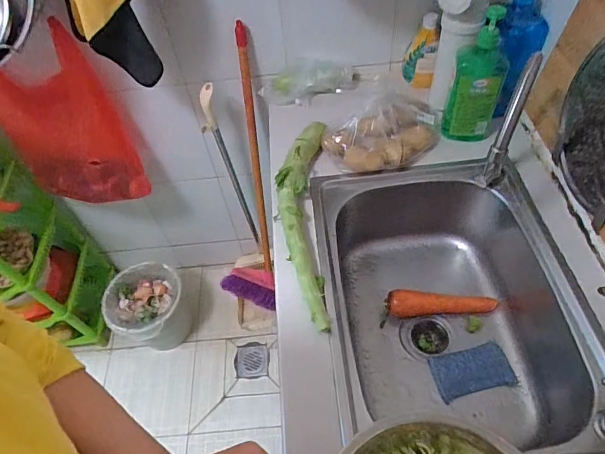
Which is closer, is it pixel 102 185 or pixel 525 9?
pixel 525 9

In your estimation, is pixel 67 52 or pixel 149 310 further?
pixel 149 310

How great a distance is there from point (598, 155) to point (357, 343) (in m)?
0.536

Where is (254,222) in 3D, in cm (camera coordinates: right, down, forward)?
(-16.3, -1.4, 145.9)

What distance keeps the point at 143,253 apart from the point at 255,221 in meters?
0.447

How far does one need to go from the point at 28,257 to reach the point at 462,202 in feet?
3.732

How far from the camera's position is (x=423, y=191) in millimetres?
916

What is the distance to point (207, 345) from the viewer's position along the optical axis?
1477mm

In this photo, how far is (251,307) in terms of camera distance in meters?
1.519

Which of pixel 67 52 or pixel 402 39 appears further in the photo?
pixel 402 39

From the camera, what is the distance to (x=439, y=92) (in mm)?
1006

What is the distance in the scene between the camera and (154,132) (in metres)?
1.102

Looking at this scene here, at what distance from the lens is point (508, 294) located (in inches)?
36.16

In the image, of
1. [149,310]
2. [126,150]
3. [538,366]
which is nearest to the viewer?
[538,366]

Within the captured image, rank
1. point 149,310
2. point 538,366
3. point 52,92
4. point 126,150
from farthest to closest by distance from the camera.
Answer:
point 149,310
point 126,150
point 52,92
point 538,366

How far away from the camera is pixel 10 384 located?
0.219 m

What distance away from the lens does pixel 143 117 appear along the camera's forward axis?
105.3cm

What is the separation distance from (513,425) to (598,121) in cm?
52.4

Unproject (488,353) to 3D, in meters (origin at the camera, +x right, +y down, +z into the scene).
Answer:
(0.362, 0.246, 0.833)

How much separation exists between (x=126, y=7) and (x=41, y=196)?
25.29 inches

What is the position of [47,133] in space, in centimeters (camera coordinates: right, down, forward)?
(-60.8, -22.2, 102.4)

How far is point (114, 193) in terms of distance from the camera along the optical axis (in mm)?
1119

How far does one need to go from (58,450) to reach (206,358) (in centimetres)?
127.8
